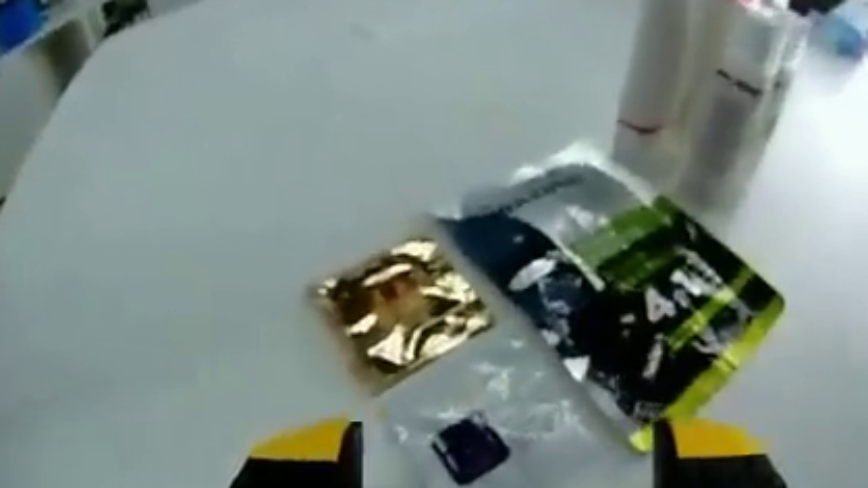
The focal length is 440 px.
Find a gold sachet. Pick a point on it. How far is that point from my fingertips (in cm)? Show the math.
Where the fingertips would meet: at (484, 404), depth ≈ 12.4 cm
Gold sachet: at (401, 310), depth ≈ 18.4 cm
Ahead = object depth - fingertip depth = 18.4 - 12.4 = 6.0 cm
Right of the fingertips ≈ -3.7 cm
Down from the fingertips ≈ -1.8 cm
Distance = sqrt(ahead^2 + right^2 + down^2) = sqrt(6.0^2 + (-3.7)^2 + (-1.8)^2) = 7.3 cm
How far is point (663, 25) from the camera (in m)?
0.195
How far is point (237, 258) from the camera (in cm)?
20.0
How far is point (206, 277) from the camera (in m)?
0.190
